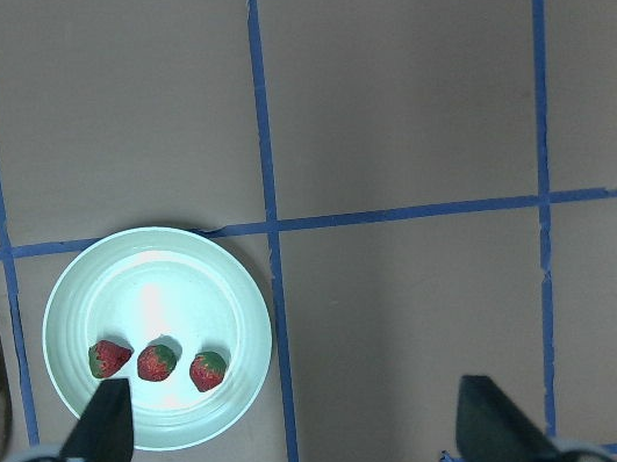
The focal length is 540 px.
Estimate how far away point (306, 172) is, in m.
0.473
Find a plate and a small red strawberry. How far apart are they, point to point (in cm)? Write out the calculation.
Plate: at (148, 286), depth ≈ 48.0 cm
Small red strawberry: at (107, 356), depth ≈ 46.4 cm
Gap in the image plane ≈ 6.8 cm
Depth gap = 48.0 - 46.4 = 1.6 cm
Straight-line distance = sqrt(gap in the image plane^2 + depth gap^2) = sqrt(6.8^2 + 1.6^2) = 7.0 cm
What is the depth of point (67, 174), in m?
0.474
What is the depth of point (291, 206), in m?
0.477
